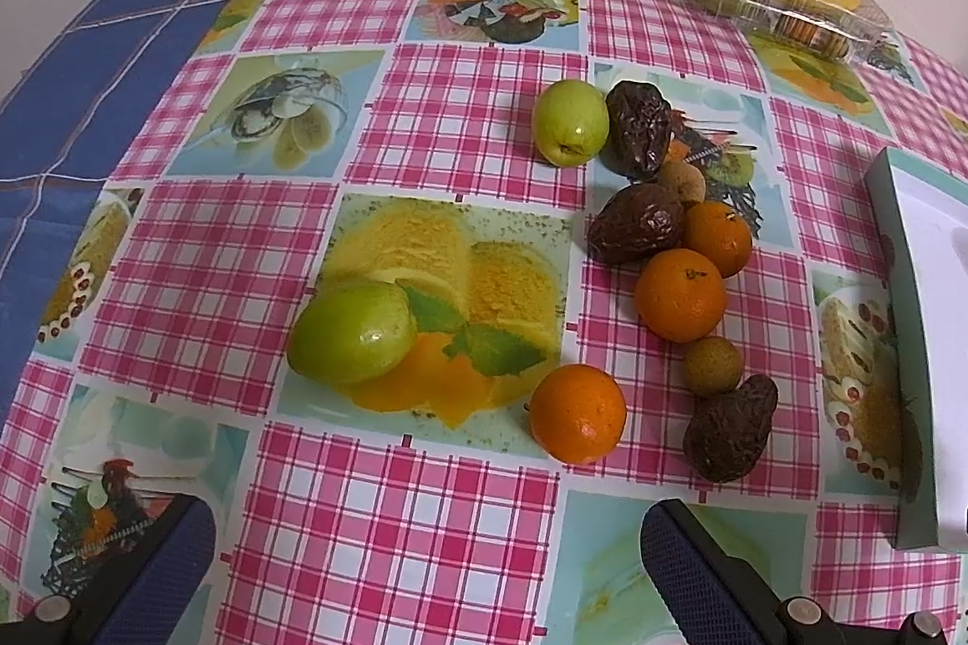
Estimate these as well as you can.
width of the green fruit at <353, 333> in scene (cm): 5
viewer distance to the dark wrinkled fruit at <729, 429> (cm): 16
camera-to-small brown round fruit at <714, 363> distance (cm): 18
